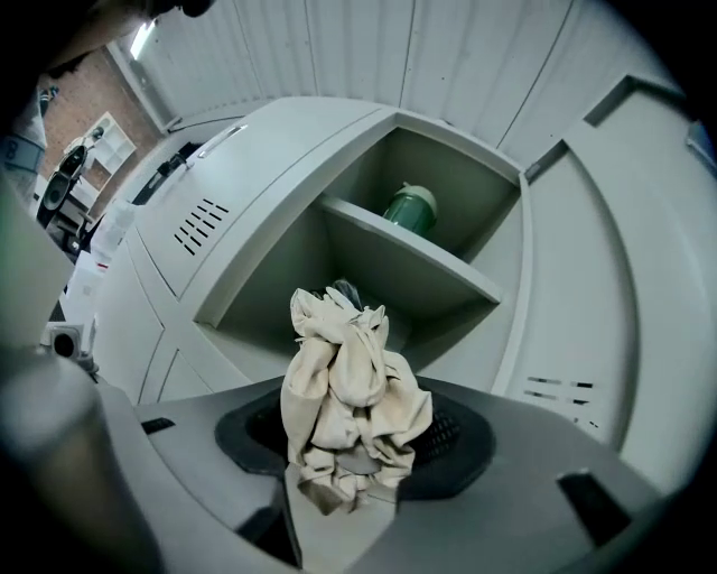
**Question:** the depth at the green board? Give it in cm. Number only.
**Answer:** No green board in this image

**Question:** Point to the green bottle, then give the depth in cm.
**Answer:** 408,206, 25.4 centimetres

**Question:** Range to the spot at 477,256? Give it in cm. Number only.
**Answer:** 28.7

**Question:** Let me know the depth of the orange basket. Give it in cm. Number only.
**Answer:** No orange basket in this image

